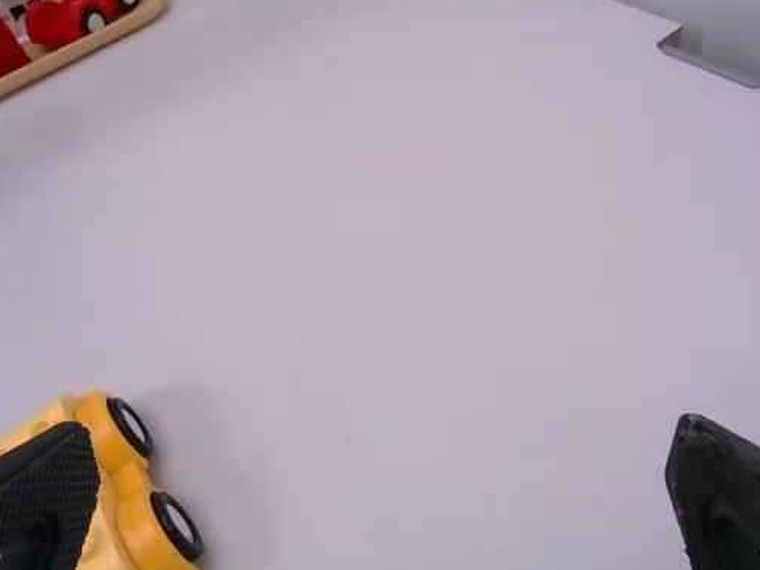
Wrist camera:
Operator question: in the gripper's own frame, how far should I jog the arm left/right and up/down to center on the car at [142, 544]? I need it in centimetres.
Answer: You'd move 8cm to the left and 10cm down.
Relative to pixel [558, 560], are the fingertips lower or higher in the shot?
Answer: The fingertips are higher in the shot.
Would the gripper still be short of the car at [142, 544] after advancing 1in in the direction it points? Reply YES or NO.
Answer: YES
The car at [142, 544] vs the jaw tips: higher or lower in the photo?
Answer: The car at [142, 544] is lower in the photo.
